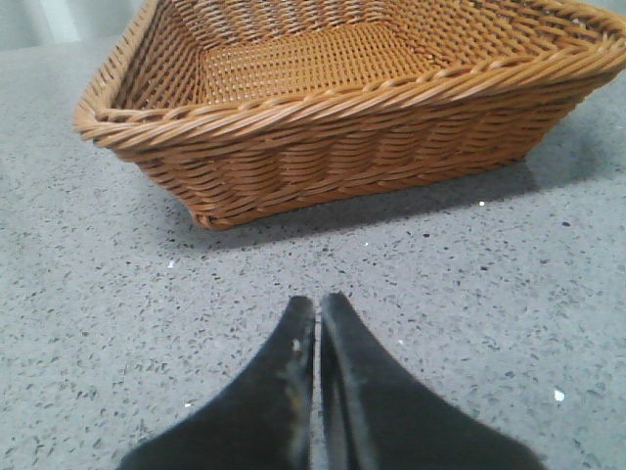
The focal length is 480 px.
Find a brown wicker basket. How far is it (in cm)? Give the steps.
Location: (342, 147)
Edges: (74, 114), (567, 114)
Apparent size = 567 − 74 = 493 px
Real size ≈ 20.8 cm
Distance = focal length × real size ÷ apparent size = 480 × 20.8 ÷ 493 = 20.3 cm
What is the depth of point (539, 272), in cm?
18.8
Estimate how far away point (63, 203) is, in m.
0.27
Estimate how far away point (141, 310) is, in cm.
19.3
